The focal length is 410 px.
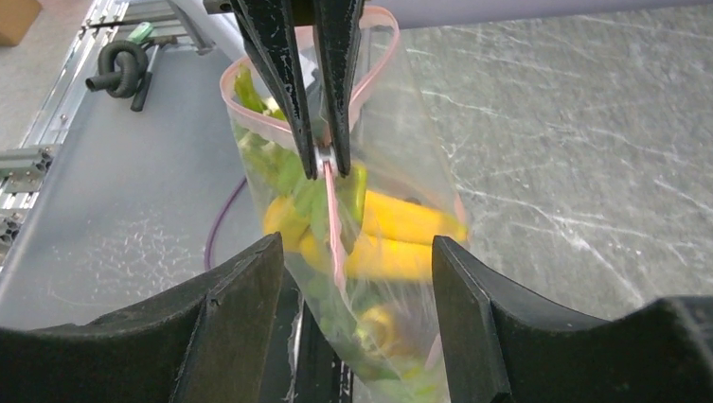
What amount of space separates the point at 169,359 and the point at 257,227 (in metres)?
0.490

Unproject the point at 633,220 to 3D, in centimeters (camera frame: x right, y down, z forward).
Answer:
(32.8, 2.3, 46.9)

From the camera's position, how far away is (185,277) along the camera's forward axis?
531 mm

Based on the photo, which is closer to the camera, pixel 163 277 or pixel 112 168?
pixel 163 277

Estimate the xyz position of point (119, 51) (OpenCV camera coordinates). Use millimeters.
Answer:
(-403, -256, 706)

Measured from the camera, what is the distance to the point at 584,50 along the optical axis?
598mm

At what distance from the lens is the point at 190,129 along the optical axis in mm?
651

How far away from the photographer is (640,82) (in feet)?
1.823

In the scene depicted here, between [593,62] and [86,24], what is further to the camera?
[86,24]

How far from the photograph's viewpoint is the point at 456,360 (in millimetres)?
104

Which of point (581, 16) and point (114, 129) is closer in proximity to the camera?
point (581, 16)

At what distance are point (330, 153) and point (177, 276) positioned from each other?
1.406ft

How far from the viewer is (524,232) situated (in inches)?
19.10

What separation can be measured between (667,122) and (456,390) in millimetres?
586

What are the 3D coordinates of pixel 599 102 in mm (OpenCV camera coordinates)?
(338, -138, 551)

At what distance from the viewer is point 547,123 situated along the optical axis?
550 mm

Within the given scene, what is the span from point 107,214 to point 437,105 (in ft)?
1.652

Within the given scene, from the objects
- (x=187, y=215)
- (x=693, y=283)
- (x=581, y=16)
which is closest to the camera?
(x=693, y=283)

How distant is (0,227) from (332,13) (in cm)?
67.9

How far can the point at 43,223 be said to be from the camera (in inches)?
24.32

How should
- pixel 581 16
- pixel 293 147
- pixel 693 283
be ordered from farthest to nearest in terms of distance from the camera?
pixel 581 16 → pixel 693 283 → pixel 293 147

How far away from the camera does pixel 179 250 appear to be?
0.551 metres

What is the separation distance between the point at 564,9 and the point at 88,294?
0.816m
